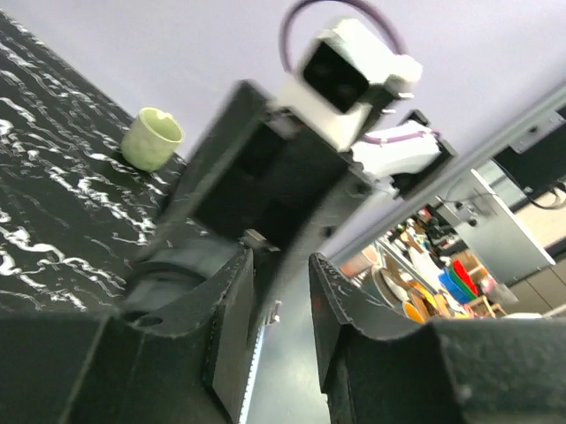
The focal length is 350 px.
The longest visible dimension of the pale green mug at 152,139 is 12.1 centimetres.
